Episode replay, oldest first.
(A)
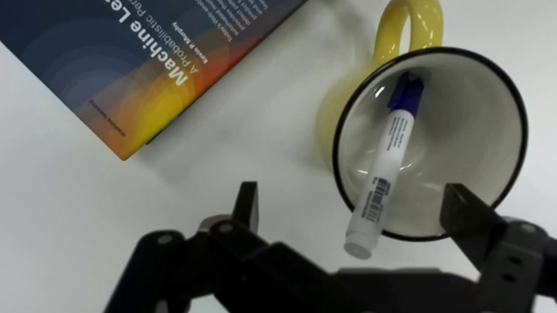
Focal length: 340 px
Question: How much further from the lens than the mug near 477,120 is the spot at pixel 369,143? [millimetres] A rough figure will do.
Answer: About 56 millimeters.

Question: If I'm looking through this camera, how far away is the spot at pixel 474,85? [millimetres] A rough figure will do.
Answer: About 170 millimeters.

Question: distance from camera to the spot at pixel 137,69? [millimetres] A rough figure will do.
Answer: About 187 millimeters.

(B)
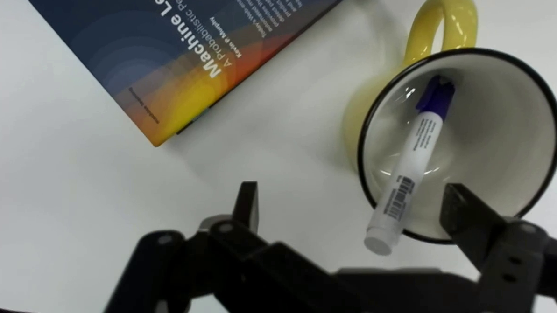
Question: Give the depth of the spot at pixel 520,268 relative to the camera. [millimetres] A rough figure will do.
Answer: About 87 millimeters.

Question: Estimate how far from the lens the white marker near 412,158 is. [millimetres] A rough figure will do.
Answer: About 174 millimeters.

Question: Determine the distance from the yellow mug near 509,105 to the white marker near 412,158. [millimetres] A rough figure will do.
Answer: About 57 millimeters.

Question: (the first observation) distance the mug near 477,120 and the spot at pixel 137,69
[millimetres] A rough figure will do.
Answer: About 187 millimeters.

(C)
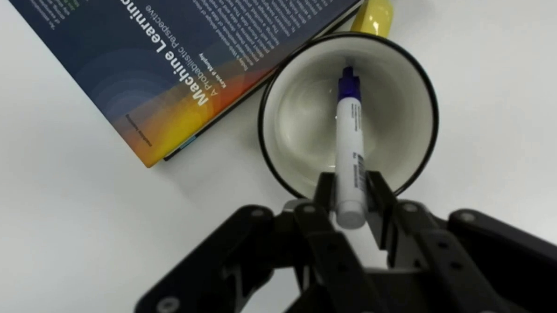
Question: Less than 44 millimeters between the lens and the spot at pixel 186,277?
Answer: No.

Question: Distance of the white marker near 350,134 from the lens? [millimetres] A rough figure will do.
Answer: About 174 millimeters.

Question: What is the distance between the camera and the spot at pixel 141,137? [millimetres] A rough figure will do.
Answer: About 226 millimeters.

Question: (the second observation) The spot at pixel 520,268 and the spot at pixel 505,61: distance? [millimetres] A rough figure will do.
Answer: About 101 millimeters.

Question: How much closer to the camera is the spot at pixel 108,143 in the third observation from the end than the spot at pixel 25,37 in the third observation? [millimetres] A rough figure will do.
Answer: 70 millimeters.

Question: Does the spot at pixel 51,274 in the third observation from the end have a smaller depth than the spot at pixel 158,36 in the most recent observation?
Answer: No.

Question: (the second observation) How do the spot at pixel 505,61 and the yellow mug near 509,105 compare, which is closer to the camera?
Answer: The spot at pixel 505,61.

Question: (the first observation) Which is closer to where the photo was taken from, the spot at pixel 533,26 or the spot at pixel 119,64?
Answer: The spot at pixel 119,64.

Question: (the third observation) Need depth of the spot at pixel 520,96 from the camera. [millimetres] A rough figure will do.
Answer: About 260 millimeters.

